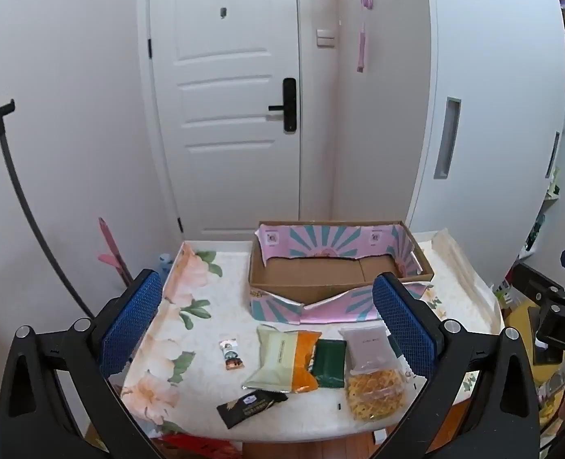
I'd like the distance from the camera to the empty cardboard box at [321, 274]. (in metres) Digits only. 0.525
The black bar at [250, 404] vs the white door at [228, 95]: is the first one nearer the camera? yes
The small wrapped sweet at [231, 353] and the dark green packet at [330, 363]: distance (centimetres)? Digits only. 15.9
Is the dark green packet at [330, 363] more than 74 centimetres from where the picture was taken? no
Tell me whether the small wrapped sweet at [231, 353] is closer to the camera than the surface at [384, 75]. yes
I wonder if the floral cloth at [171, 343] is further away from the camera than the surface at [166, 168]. no
